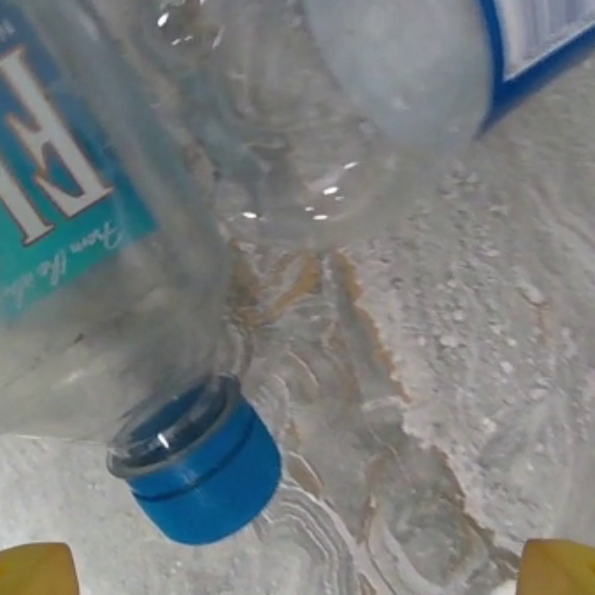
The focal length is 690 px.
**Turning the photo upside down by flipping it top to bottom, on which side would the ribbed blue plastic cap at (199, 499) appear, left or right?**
Left.

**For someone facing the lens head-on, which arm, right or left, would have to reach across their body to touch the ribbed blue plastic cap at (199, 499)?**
Left.

